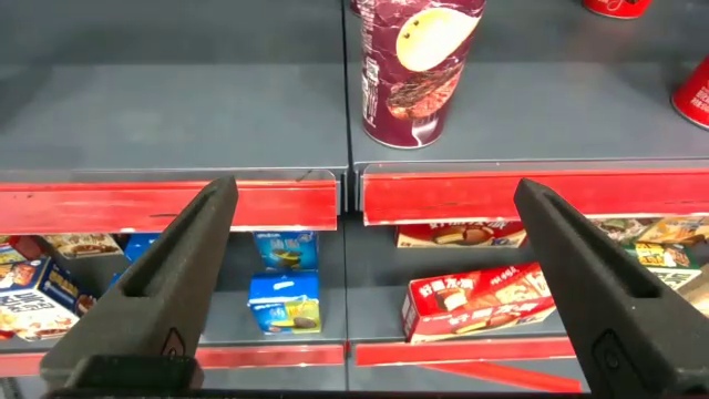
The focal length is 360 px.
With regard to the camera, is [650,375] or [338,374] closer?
[650,375]

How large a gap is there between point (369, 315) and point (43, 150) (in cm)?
48.2

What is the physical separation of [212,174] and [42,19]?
32.6 centimetres

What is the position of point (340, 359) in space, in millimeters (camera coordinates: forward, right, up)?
(597, -17, -265)

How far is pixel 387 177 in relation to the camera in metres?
0.26

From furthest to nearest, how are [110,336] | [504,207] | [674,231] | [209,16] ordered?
[674,231] → [209,16] → [504,207] → [110,336]

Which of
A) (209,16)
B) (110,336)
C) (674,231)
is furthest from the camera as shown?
(674,231)

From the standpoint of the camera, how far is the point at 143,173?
27.8cm

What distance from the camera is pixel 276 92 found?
34.0 cm

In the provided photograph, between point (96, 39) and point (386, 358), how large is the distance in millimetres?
586

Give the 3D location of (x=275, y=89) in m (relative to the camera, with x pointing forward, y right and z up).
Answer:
(0.343, -0.072, 0.106)

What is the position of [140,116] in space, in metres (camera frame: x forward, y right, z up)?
(0.312, -0.184, 0.073)

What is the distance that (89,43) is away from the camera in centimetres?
37.7

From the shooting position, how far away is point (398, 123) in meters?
0.25

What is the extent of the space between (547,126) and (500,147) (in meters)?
0.05

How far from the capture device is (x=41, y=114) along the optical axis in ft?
1.01

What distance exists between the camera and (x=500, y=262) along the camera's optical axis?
655mm

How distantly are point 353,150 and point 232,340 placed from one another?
0.44 meters

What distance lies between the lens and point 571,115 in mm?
295

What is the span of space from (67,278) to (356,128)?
498 mm

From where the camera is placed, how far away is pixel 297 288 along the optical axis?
50.2 centimetres

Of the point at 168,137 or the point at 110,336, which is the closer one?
the point at 110,336

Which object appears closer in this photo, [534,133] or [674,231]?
[534,133]
